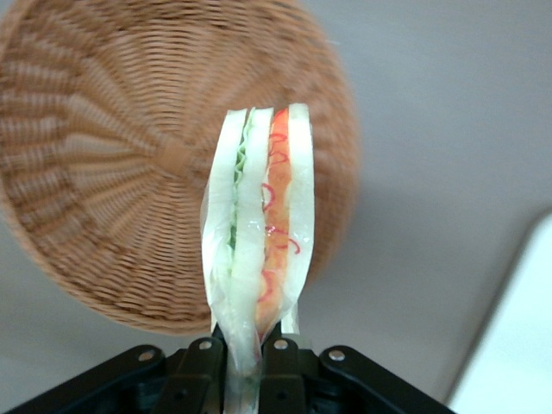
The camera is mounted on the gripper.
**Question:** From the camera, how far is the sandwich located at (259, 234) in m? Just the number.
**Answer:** 0.134

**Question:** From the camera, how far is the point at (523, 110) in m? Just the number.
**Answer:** 0.265

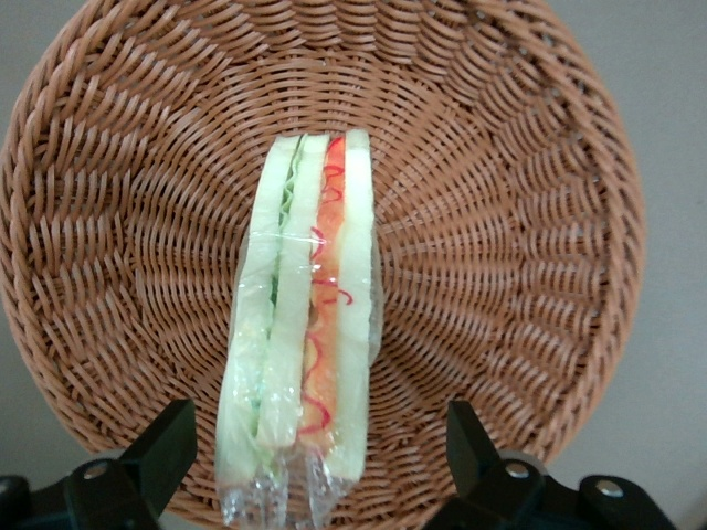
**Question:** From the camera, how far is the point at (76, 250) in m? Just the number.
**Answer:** 0.215

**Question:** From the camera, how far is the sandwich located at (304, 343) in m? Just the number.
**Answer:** 0.146

